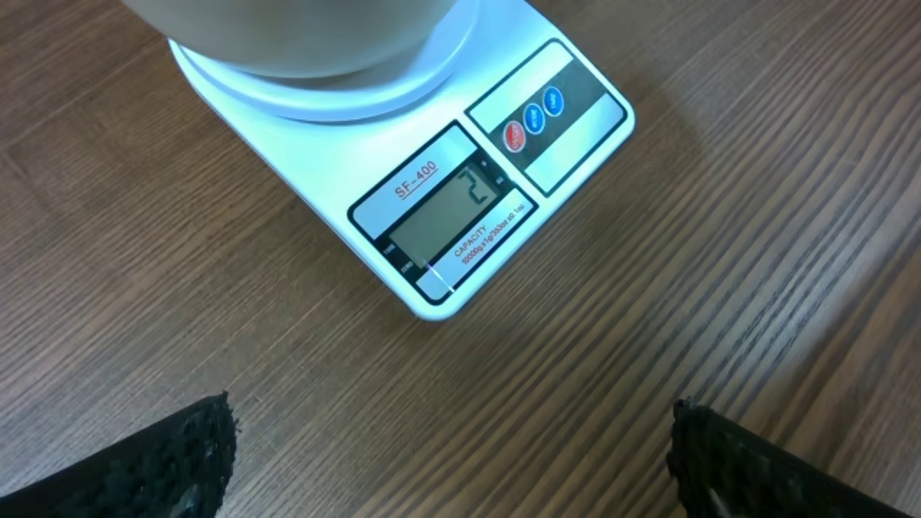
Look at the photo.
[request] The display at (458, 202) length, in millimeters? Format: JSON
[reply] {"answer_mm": 50}
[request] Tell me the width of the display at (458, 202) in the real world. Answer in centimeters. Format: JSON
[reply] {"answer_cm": 1.9}
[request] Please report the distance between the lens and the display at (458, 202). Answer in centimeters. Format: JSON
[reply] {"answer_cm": 20.7}
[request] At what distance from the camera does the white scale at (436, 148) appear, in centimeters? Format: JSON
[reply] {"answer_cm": 20.9}
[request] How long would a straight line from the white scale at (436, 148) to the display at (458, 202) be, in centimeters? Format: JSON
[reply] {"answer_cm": 2.6}
